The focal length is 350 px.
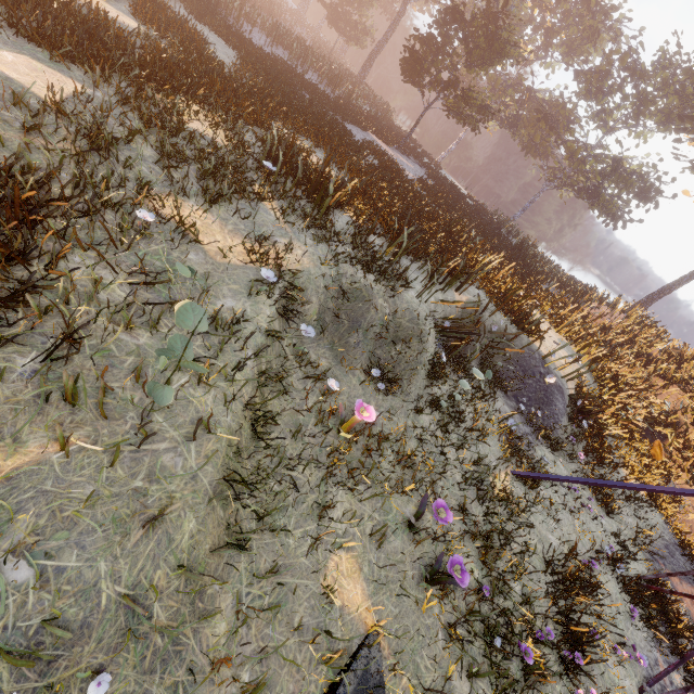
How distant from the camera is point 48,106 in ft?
15.8

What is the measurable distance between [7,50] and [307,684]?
9.48 m

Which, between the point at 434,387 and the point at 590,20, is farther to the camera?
the point at 590,20

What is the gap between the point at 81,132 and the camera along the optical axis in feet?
16.7

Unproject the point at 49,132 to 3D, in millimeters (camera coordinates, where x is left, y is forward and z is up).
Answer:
(3907, 4555, 2811)

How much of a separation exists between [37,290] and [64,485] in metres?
1.92

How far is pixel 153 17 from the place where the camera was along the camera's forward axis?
9.85 meters

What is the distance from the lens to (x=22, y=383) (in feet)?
8.72

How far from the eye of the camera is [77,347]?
3072 mm

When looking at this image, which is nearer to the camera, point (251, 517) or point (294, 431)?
point (251, 517)

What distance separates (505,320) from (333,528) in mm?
9116

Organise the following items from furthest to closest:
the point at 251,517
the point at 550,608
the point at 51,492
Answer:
1. the point at 550,608
2. the point at 251,517
3. the point at 51,492

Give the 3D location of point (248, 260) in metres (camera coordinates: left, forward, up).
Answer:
(1.53, 5.40, 1.34)

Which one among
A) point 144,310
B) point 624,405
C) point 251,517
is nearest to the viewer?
point 144,310

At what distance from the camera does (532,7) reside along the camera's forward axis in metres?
26.9

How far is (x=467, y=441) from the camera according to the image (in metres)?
7.35

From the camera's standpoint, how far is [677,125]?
28953mm

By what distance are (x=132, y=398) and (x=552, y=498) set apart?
352 inches

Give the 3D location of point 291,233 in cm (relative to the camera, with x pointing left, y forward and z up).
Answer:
(110, 681, 222)

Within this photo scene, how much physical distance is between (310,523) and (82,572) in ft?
8.56

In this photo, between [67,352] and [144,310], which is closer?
[67,352]

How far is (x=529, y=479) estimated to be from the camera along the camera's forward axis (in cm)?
764

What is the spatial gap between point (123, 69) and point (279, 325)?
6367mm
